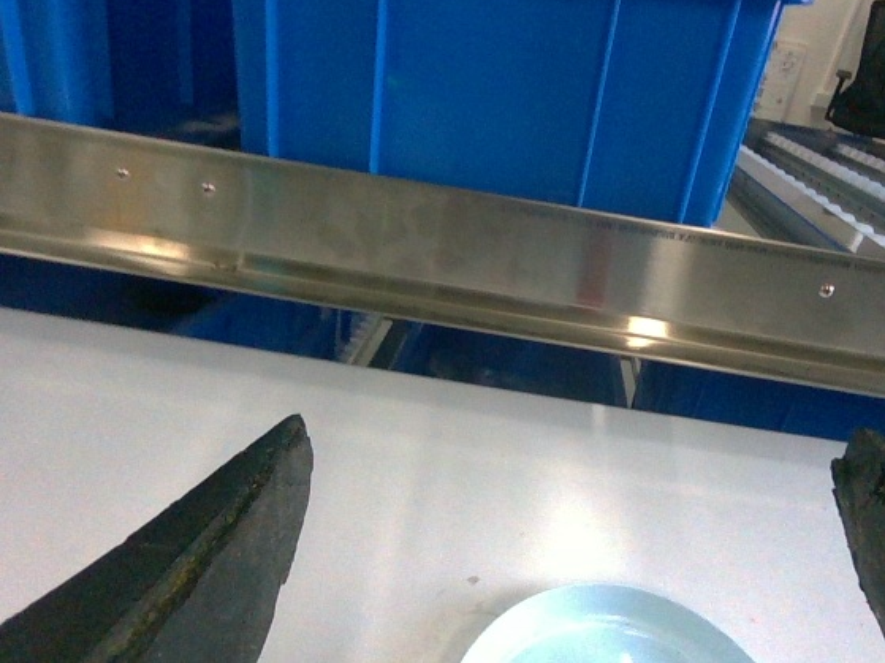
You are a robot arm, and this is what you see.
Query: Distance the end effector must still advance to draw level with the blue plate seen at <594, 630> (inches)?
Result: 5.3 in along the approach axis.
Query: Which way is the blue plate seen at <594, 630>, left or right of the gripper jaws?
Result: Should be right.
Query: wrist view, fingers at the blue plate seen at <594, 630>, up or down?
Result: Move down in the image.
